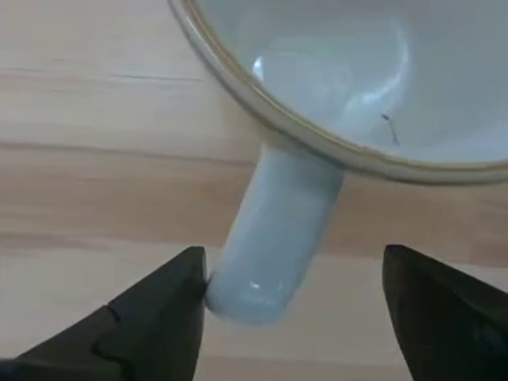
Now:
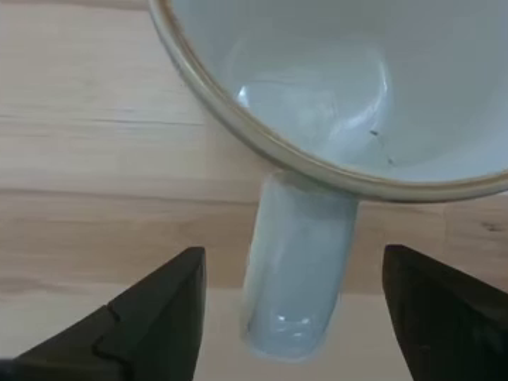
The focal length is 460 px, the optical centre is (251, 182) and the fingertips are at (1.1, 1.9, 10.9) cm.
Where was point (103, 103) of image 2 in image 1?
[123, 59]
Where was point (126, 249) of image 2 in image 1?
[148, 207]
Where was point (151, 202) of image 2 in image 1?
[174, 161]
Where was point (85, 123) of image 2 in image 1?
[105, 79]
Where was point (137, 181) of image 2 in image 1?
[160, 139]
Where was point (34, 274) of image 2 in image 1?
[58, 231]
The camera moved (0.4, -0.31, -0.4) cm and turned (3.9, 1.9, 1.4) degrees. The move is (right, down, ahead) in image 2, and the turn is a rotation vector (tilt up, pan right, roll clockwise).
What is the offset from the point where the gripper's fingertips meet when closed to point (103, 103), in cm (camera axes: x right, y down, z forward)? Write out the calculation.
Same point in image 1: (123, 59)
Lens distortion: small
Corrected for the turn = (123, 59) rotated by (-3.9, -1.9, -1.4) degrees = (106, 94)
Parallax in y = 94 - 103 = -9 px, too small to triangulate
Depth ≈ 18.8 cm
Right of the camera = (x - centre x) × depth / focal length = (103 - 251) × 18.8 / 460 = -6.0 cm
Down from the camera = (y - centre y) × depth / focal length = (103 - 182) × 18.8 / 460 = -3.2 cm
Offset = (right, down, depth) - fingertips = (-6.0, -3.2, 18.8) - (1.1, 1.9, 10.9) = (-7.1, -5.1, 7.9) cm
If I closed now, would that point be between the fingertips? no
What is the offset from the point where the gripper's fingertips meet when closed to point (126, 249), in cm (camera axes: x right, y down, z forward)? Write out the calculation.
Same point in image 1: (148, 207)
Lens distortion: small
Corrected for the turn = (148, 207) rotated by (-3.9, -1.9, -1.4) degrees = (132, 242)
Parallax in y = 242 - 249 = -7 px, too small to triangulate
Depth ≈ 18.6 cm
Right of the camera = (x - centre x) × depth / focal length = (126 - 251) × 18.6 / 460 = -5.1 cm
Down from the camera = (y - centre y) × depth / focal length = (249 - 182) × 18.6 / 460 = 2.7 cm
Offset = (right, down, depth) - fingertips = (-5.1, 2.7, 18.6) - (1.1, 1.9, 10.9) = (-6.2, 0.8, 7.7) cm
If I closed now, would that point be between the fingertips? no
